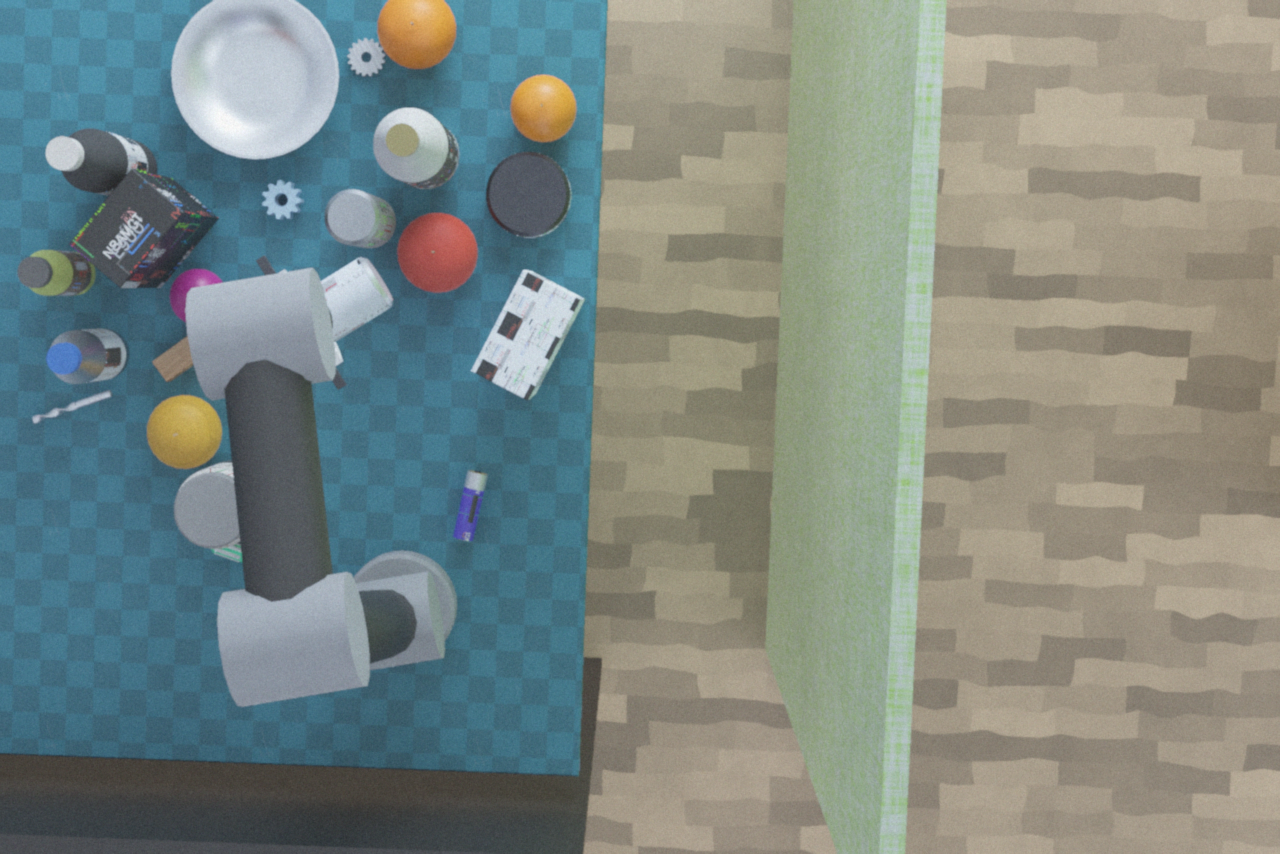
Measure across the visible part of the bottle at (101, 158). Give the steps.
True size ≈ 5.7 cm
Endpoints: (92, 192), (109, 133)
Size in the image = √((109 − 92)² + (192 − 133)²) = 61 px
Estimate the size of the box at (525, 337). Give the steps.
True size ≈ 11.0 cm
Endpoints: (501, 386), (554, 283)
Size in the image = √((554 − 501)² + (386 − 283)²) = 116 px
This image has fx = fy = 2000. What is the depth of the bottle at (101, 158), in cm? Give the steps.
Depth = focal length × true size ÷ size in the image = 2000 × 5.7 ÷ 61 = 186.9 cm
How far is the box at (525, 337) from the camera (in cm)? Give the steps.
Depth = focal length × true size ÷ size in the image = 2000 × 11.0 ÷ 116 = 189.7 cm
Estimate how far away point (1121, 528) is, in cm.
290.8
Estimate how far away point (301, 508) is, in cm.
146.8
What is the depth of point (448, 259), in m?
1.97
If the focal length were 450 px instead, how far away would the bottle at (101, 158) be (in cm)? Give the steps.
Depth = focal length × true size ÷ size in the image = 450 × 5.7 ÷ 61 = 42.0 cm
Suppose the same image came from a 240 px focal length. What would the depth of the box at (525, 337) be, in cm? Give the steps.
Depth = focal length × true size ÷ size in the image = 240 × 11.0 ÷ 116 = 22.8 cm
